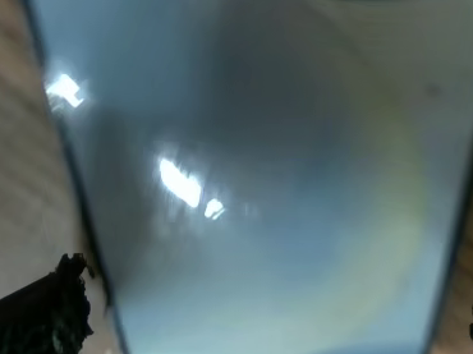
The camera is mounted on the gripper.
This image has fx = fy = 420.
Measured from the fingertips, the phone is 56 mm away.
